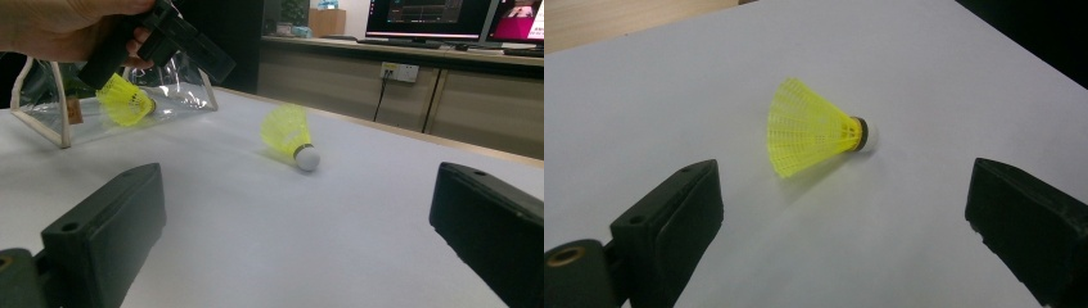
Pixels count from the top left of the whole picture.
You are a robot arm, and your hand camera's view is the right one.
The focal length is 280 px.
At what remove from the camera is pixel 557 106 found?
0.19 meters

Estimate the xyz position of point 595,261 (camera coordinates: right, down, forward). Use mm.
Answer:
(-46, 22, 58)

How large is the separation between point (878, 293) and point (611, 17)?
343 mm

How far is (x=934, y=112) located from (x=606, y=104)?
0.907 ft

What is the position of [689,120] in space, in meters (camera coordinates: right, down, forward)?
(-0.096, -0.026, 0.209)

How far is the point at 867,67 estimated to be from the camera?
284 millimetres

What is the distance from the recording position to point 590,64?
21.5 centimetres

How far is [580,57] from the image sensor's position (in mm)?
215

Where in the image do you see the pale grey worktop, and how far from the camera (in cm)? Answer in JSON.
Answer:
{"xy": [930, 77], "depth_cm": 29.7}

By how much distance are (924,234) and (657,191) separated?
182mm

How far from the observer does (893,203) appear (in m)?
0.21

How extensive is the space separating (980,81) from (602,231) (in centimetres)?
36.7

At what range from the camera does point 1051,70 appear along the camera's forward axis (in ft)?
1.16

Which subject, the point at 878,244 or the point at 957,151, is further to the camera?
the point at 957,151

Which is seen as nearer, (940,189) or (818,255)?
(818,255)

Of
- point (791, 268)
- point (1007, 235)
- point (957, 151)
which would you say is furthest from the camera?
point (957, 151)

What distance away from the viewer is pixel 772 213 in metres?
0.19

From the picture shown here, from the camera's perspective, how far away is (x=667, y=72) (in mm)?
227
